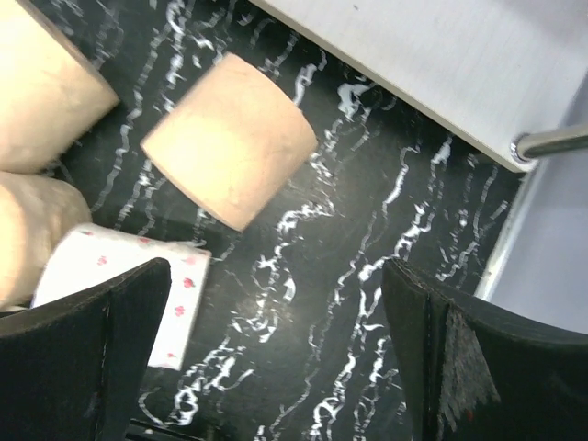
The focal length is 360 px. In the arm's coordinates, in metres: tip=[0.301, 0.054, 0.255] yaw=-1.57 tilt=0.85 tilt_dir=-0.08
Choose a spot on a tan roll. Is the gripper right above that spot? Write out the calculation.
Tan roll: pixel (231, 142)
Going straight down, the gripper lands at: (258, 231)
Error right in the image ≈ -0.024 m
Error up in the image ≈ 0.075 m
Image right, in the arm's axes = (cos(yaw), sin(yaw)) = (cos(-1.57), sin(-1.57)) = (0.001, -1.000)
Image up, in the arm's axes = (-sin(yaw), cos(yaw)) = (1.000, 0.001)
Move = error right × image right + error up × image up = -0.024 × (0.001, -1.000) + 0.075 × (1.000, 0.001) = (0.075, 0.024) m
New position = tip + move = (0.301, 0.054) + (0.075, 0.024) = (0.376, 0.078) m
Distance to move = √(0.075² + 0.024²) = 0.079 m
Lined up (within 0.02 m)? 0.079 ≥ 0.02, so no
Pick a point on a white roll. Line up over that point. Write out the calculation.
White roll: pixel (95, 253)
Going straight down, the gripper lands at: (258, 231)
Error right in the image ≈ -0.132 m
Error up in the image ≈ -0.012 m
Image right, in the arm's axes = (cos(yaw), sin(yaw)) = (cos(-1.57), sin(-1.57)) = (0.001, -1.000)
Image up, in the arm's axes = (-sin(yaw), cos(yaw)) = (1.000, 0.001)
Move = error right × image right + error up × image up = -0.132 × (0.001, -1.000) + (-0.012) × (1.000, 0.001) = (-0.012, 0.132) m
New position = tip + move = (0.301, 0.054) + (-0.012, 0.132) = (0.289, 0.186) m
Distance to move = √((-0.012)² + 0.132²) = 0.133 m
Lined up to begin with (within 0.02 m)? 0.133 ≥ 0.02, so no
